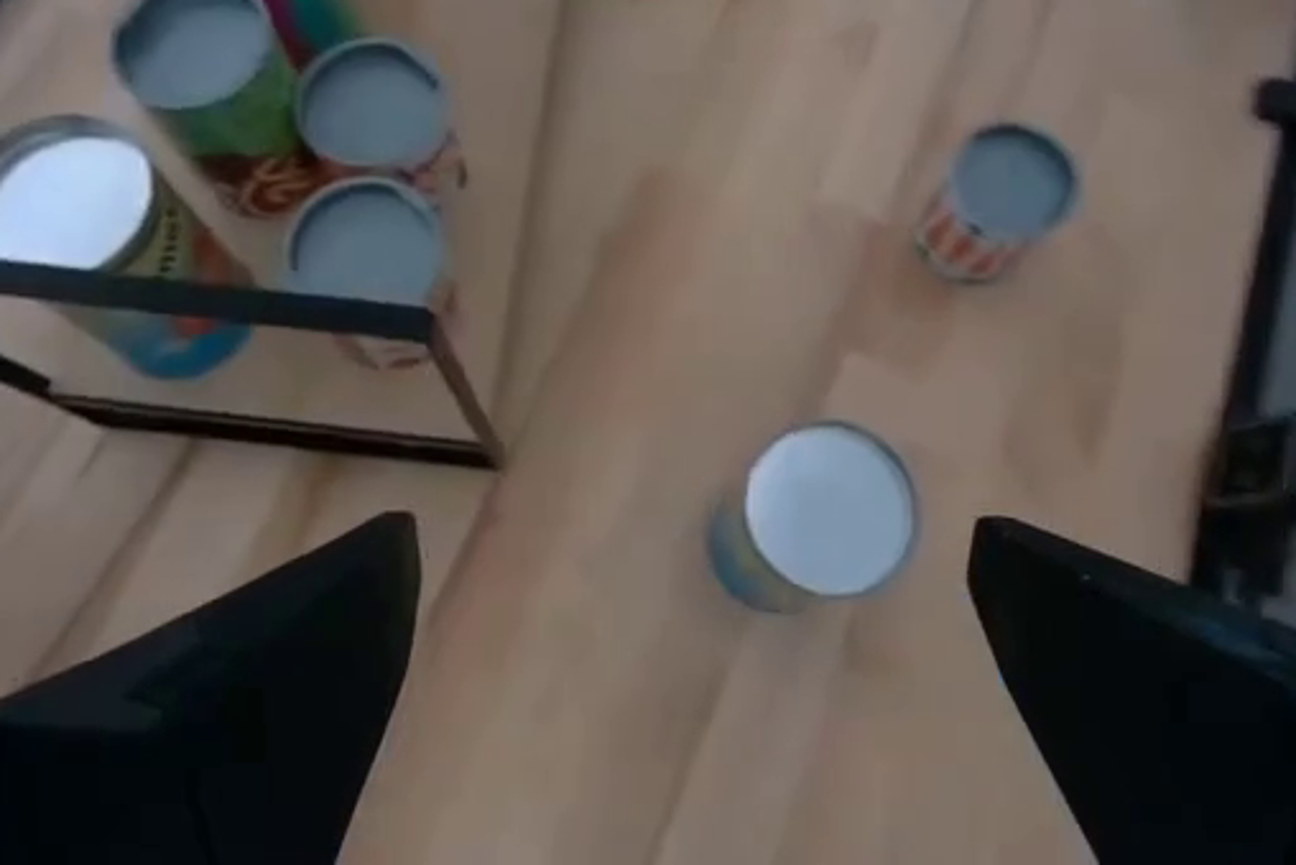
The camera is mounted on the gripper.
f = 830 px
[request] Let's figure out how wide the silver-topped can at 1006,197 is.
(1) 2.9 cm
(2) 5.4 cm
(3) 10.4 cm
[reply] 2
[request] Compute the norm of the vector from the silver-topped can at 1006,197 to the white-topped can at 371,98.
(1) 113.8 cm
(2) 30.1 cm
(3) 221.3 cm
(4) 58.6 cm
[reply] 2
[request] Find the distance between the white-topped can at 371,98 and the camera.
(1) 73.6 cm
(2) 16.8 cm
(3) 35.2 cm
[reply] 3
[request] Of the green can at 202,65 and the silver-topped can at 1006,197, which has the smaller depth?
(1) the silver-topped can
(2) the green can
[reply] 2
